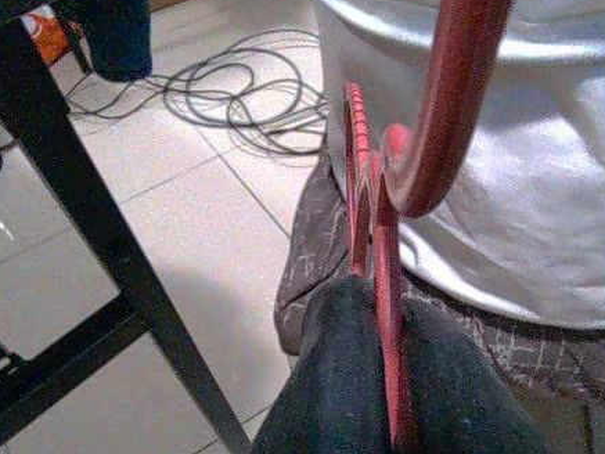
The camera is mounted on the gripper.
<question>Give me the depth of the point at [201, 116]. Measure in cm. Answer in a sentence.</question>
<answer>In camera coordinates, the point at [201, 116] has a depth of 135.0 cm.</answer>
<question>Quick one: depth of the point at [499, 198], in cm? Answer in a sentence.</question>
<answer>The distance between the lens and the point at [499, 198] is 32.7 cm.</answer>
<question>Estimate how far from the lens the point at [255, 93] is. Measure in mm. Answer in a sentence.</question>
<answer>The range from the camera to the point at [255, 93] is 1373 mm.</answer>
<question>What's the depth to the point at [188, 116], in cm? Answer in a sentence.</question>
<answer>The point at [188, 116] appears at a camera distance of 135.5 cm.</answer>
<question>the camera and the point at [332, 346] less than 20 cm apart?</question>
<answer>Yes.</answer>
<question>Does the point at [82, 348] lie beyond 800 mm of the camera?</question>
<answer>No.</answer>
